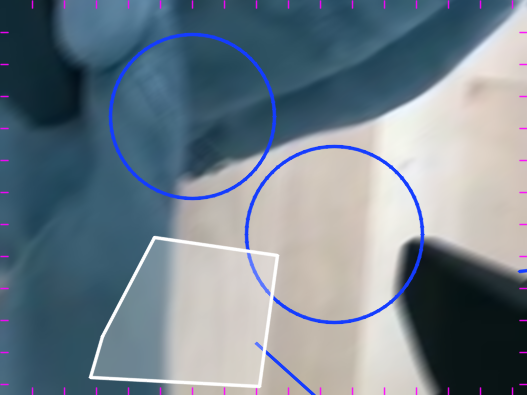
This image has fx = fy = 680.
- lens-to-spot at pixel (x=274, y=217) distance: 0.381 meters.
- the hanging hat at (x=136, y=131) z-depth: 0.093 meters.
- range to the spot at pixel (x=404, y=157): 0.394 meters.
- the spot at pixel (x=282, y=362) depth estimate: 0.371 meters.
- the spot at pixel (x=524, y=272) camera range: 0.392 meters.
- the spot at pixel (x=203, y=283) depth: 0.372 meters.
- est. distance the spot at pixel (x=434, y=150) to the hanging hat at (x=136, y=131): 0.323 meters.
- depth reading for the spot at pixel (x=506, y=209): 0.396 meters.
